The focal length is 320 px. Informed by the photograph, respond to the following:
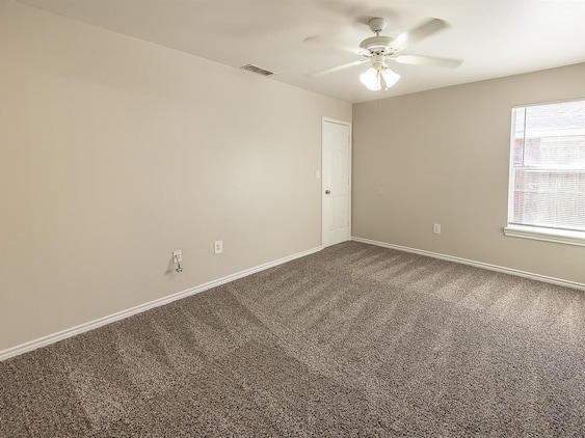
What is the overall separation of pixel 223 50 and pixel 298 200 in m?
2.05

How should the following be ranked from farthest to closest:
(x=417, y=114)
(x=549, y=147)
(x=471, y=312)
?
(x=417, y=114), (x=549, y=147), (x=471, y=312)

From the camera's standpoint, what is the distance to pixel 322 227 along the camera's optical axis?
4804 millimetres

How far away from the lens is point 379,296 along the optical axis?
3.13 meters

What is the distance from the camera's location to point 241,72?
347cm

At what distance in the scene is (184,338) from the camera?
8.04 feet

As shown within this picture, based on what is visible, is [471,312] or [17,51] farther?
[471,312]

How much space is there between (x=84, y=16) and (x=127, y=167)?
1075mm

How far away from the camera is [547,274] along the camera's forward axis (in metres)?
3.42

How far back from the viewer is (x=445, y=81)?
3743mm

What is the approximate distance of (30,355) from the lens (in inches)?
89.6

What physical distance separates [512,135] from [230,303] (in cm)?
356

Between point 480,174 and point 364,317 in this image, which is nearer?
point 364,317

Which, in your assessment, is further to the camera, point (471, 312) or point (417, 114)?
point (417, 114)

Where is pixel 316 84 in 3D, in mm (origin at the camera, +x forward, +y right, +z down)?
(4005, 304, -1674)

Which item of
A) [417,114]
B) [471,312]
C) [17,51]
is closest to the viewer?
[17,51]

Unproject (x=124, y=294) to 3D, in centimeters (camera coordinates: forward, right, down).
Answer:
(279, -141, 63)

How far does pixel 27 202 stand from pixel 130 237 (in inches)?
28.4

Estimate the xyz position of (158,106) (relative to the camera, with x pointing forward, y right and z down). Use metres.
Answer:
(2.87, -1.16, -0.98)

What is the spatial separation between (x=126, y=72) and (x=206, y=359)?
2.30 metres

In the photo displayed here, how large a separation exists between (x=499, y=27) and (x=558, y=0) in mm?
404

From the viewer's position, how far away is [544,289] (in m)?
3.23

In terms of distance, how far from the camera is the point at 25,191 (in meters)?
2.25
